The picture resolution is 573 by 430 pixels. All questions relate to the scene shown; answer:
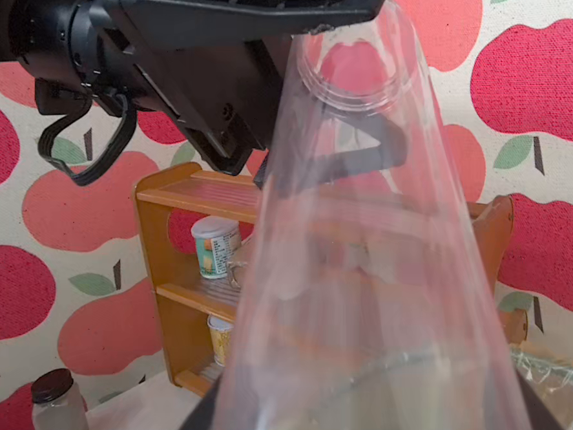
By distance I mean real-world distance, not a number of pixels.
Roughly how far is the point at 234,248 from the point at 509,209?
41.0 centimetres

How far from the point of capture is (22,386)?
2.474 feet

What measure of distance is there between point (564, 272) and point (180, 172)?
545mm

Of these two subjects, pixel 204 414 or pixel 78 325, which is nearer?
pixel 204 414

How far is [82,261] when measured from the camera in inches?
29.69

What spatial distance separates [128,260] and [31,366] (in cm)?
17.9

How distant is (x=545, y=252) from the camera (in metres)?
0.520

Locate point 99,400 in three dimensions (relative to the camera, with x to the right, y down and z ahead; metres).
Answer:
(-0.290, 0.269, 0.822)

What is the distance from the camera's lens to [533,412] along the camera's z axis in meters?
0.076

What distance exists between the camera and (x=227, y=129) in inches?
6.95

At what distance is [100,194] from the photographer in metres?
0.744

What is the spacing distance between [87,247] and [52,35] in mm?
602

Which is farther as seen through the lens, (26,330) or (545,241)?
(26,330)

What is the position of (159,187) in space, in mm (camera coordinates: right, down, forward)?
(-172, -42, 652)

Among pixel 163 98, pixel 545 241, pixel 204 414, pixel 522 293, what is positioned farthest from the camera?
pixel 522 293

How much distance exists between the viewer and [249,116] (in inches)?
6.97

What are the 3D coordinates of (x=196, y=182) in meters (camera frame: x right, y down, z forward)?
(-0.123, -0.049, 0.658)

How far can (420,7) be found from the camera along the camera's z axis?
575 millimetres

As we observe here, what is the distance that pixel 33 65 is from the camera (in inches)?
8.23

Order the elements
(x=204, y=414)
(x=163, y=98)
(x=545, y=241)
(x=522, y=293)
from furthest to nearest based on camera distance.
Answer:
(x=522, y=293), (x=545, y=241), (x=163, y=98), (x=204, y=414)

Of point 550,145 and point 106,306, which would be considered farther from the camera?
point 106,306

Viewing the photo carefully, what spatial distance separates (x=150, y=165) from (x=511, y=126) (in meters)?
0.575

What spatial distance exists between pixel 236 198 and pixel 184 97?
406mm
